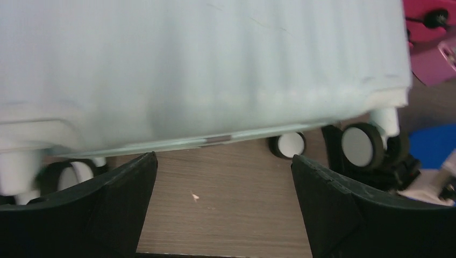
**Question:** Along the approach axis only, how far from the fingertips to the caster wheel near [363, 150]? (in centimeters)
**Answer:** 7

**Question:** Could you tell me how far to the left or right the caster wheel near [363, 150] is from the fingers? (in centimeters)
**Answer:** right 16

